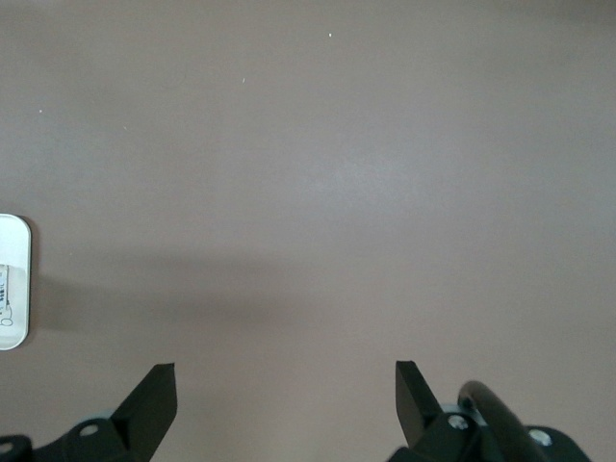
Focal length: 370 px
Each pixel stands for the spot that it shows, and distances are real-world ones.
how far pixel (x=413, y=105) from pixel (x=341, y=372)
That's roughly 45.8 centimetres.
what is distance of pixel (x=224, y=354) to the camera
61.9 centimetres, roughly.
Please tell me the depth of pixel (x=159, y=315) as seen from the camera.
61.2 centimetres, roughly.
Compute the depth of pixel (x=566, y=392) in camera coordinates.
Around 63.9 centimetres.
How far from pixel (x=364, y=257) is pixel (x=224, y=354)?
Straight line: 28.3 centimetres.
